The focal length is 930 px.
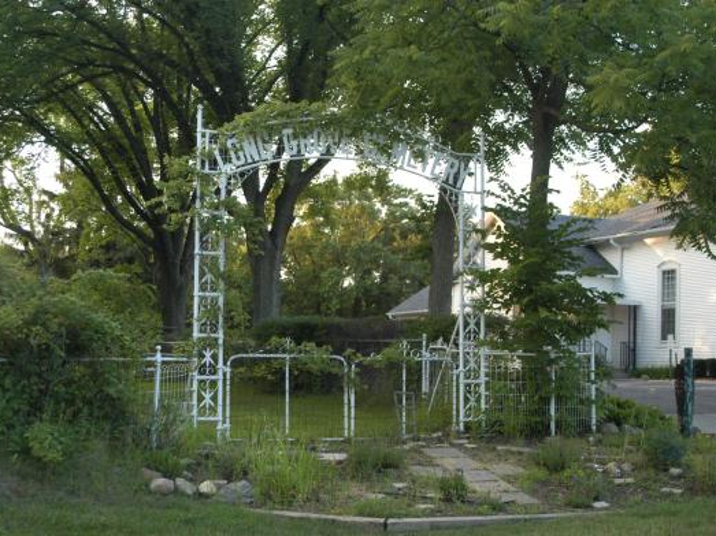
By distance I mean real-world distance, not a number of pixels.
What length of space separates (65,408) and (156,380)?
1.12 m

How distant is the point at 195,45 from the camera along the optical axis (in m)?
22.5

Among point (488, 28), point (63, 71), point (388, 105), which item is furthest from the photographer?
point (63, 71)

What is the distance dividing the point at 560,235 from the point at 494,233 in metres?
0.97

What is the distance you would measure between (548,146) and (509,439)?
493 cm

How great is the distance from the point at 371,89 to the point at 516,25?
3.76 m

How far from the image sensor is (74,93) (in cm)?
2784

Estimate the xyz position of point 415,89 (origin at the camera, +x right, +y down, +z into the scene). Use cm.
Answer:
(90, -281, 1460)

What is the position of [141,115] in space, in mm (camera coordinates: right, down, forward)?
(-7374, -5203, 31635)

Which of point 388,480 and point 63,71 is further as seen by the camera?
point 63,71

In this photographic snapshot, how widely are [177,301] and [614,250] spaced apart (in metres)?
15.7

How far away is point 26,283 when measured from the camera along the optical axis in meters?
9.33

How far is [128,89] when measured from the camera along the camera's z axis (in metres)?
28.2

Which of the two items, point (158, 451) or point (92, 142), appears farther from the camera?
point (92, 142)

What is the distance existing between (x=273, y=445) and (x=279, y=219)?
15431 mm

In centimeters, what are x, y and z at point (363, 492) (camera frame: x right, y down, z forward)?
(5, 218, 900)

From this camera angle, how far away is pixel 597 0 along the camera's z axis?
1099cm

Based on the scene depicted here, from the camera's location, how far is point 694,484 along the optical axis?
967 cm

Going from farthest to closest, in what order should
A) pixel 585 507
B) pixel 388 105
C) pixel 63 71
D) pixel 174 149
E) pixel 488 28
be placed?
1. pixel 174 149
2. pixel 63 71
3. pixel 388 105
4. pixel 488 28
5. pixel 585 507

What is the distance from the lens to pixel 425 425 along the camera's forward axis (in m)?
13.1

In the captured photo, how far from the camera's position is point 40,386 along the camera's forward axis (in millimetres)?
8771

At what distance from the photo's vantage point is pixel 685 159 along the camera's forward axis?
509 inches

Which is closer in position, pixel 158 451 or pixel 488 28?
pixel 158 451
